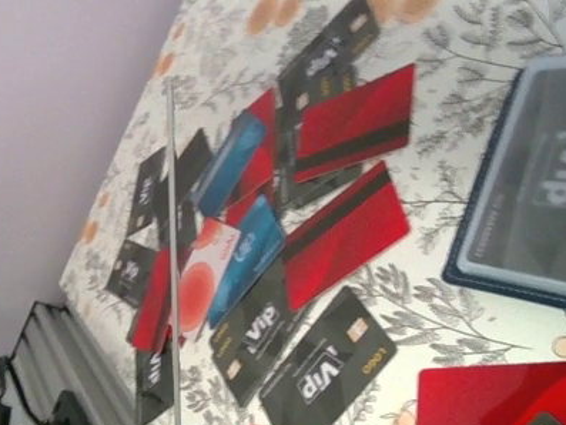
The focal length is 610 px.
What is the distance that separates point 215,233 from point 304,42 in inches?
6.06

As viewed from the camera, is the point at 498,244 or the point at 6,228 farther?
the point at 6,228

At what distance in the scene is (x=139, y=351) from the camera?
48.3 cm

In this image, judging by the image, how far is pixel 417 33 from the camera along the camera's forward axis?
37.1 cm

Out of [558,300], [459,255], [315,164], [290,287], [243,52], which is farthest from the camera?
[243,52]

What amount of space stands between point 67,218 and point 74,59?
0.619 ft

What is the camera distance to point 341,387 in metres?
0.310

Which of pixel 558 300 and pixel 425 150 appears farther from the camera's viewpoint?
pixel 425 150

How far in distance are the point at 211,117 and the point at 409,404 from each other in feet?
1.085

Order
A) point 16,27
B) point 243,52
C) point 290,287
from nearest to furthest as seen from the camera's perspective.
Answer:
1. point 290,287
2. point 243,52
3. point 16,27

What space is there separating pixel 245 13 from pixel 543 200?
1.234 feet

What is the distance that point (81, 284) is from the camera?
63.4 cm

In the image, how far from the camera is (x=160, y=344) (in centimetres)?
45.6

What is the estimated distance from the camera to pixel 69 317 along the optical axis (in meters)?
0.632

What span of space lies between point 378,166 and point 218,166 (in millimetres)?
175

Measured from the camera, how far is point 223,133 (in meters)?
0.511

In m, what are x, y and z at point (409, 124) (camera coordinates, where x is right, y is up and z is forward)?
(0.066, 0.046, 0.346)

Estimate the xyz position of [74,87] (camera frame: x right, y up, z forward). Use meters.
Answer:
(-0.242, 0.146, 0.689)

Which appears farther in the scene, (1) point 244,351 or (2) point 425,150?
(1) point 244,351

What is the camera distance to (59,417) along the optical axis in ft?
1.732

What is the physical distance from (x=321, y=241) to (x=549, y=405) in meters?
0.158

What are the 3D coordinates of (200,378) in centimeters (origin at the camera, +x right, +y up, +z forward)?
(-5.6, -11.2, 40.4)

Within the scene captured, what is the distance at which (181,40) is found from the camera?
66.3cm
